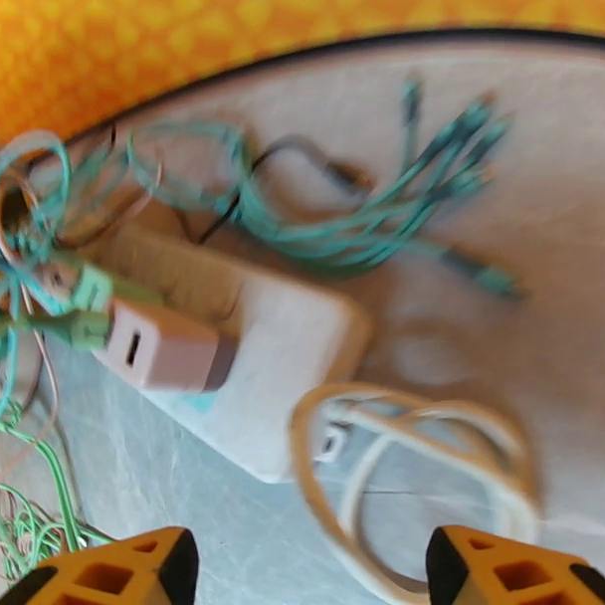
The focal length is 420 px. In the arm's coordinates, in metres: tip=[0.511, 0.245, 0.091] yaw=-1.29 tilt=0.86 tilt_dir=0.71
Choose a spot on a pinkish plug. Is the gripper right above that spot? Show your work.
Pinkish plug: pixel (163, 354)
Going straight down, the gripper lands at: (401, 494)
Offset right in the picture: about -0.068 m
Offset up in the picture: about 0.053 m
Picture right, in the arm's axes = (cos(yaw), sin(yaw)) = (cos(-1.29), sin(-1.29)) = (0.277, -0.961)
Picture up, in the arm's axes = (-sin(yaw), cos(yaw)) = (0.961, 0.277)
Move = offset right * picture right + offset up * picture up = -0.068 * (0.277, -0.961) + 0.053 * (0.961, 0.277) = (0.032, 0.080) m
Goal = tip + move = (0.511, 0.245) + (0.032, 0.080) = (0.543, 0.325) m
Length of the move = sqrt(0.032^2 + 0.080^2) = 0.086 m
Lined up (within 0.02 m)? 0.086 >= 0.02, so no
